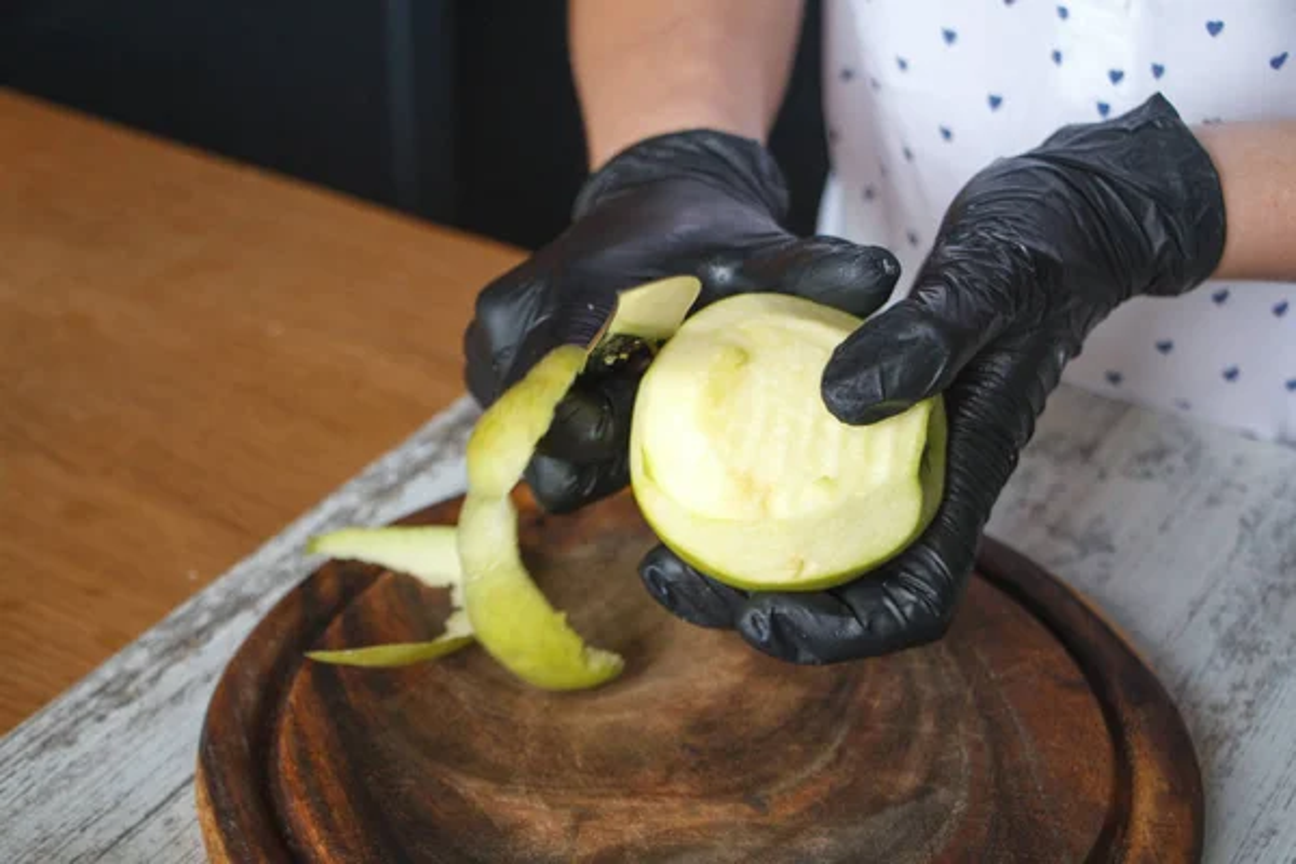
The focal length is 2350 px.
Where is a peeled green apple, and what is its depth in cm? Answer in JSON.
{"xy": [776, 452], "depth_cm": 55.9}
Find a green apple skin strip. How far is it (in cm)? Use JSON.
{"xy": [497, 517], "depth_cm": 57.2}
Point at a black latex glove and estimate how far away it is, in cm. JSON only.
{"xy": [988, 357], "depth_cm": 60.7}
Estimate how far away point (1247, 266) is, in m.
0.642
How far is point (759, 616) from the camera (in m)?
0.569
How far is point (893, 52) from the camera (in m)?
0.732
